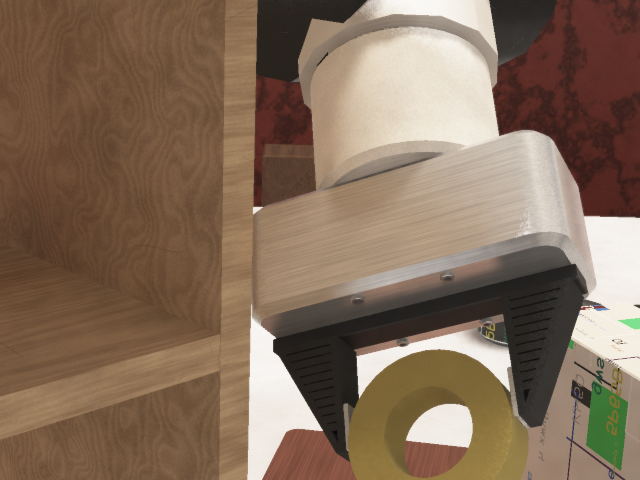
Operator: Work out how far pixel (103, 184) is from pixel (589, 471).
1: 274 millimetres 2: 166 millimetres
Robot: 1: 274 millimetres
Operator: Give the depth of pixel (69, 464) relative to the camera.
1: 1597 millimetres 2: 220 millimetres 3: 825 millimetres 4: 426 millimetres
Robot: 4: 426 millimetres
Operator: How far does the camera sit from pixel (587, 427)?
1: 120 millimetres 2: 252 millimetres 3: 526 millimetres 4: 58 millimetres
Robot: 3: 526 millimetres
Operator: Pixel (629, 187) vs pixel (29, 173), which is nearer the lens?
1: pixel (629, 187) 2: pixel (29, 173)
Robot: 2: pixel (29, 173)
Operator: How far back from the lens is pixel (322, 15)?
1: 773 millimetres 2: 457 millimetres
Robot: 2: 457 millimetres
